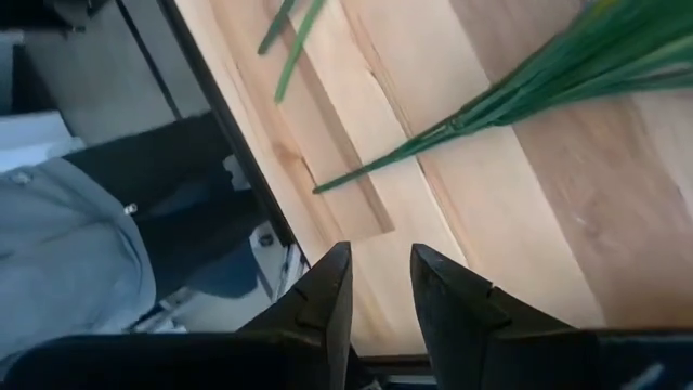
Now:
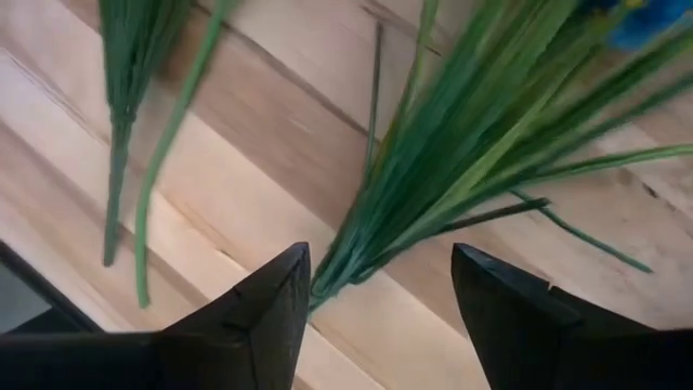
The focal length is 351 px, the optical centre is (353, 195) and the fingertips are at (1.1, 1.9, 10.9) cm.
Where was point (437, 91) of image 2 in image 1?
out of view
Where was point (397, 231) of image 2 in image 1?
[562, 88]
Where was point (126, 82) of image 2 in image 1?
out of view
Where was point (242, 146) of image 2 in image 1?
out of view
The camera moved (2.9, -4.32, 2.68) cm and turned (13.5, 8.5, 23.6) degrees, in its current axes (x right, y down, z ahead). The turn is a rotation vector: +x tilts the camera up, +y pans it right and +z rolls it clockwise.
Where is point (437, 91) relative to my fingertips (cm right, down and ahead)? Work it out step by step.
Same point in image 1: out of view, so can't triangulate
Estimated depth ≈ 10.2 cm
Right of the camera = (x − centre x) × depth / focal length = (437 − 353) × 10.2 / 351 = 2.4 cm
Down from the camera = (y − centre y) × depth / focal length = (91 − 195) × 10.2 / 351 = -3.0 cm
From the fingertips = (right, down, depth) − fingertips = (2.4, -3.0, 10.2) − (1.1, 1.9, 10.9) = (1.3, -4.9, -0.7) cm
Would the fingertips close on that exact spot? no
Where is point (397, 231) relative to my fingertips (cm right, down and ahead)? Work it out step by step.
Same point in image 1: (562, 88)
Lens distortion: small
With the camera's turn undone = (562, 88) rotated by (-13.5, -8.5, -23.6) degrees = (452, 121)
Parallax in y = 121 − 231 = -110 px
Pixels from centre = 121 − 195 = -74 px
Depth = (focal length × move down − pixels from centre × move ahead) / parallax = (351 × (-4.32) − (-74) × 2.68) / (-110) = (-1516.32 − (-198.32)) / (-110) = -1318 / (-110) = 12.0 cm
Right of the camera = (x − centre x) × depth / focal length = (397 − 353) × 12.0 / 351 = 1.5 cm
Down from the camera = (y − centre y) × depth / focal length = (231 − 195) × 12.0 / 351 = 1.2 cm
From the fingertips = (right, down, depth) − fingertips = (1.5, 1.2, 12.0) − (1.1, 1.9, 10.9) = (0.4, -0.7, 1.1) cm
Would the fingertips close on that exact spot? maybe
